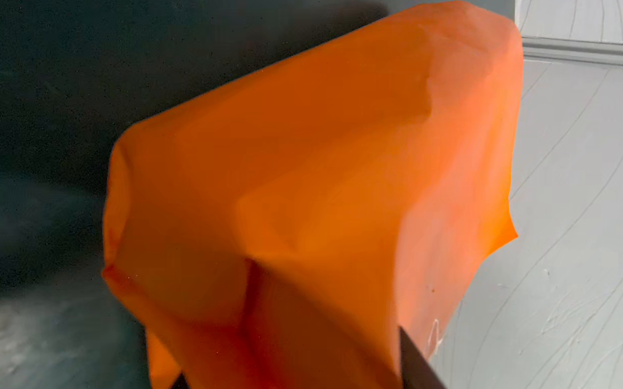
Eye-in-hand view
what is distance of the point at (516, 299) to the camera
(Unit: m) 0.645 meters
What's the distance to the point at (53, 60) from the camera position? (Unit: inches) 3.0 inches
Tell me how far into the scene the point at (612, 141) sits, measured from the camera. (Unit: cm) 60.2 centimeters
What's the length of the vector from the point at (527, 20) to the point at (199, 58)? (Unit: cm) 72.6 centimeters
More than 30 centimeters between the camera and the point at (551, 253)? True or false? True
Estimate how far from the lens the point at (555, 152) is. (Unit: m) 0.639 meters
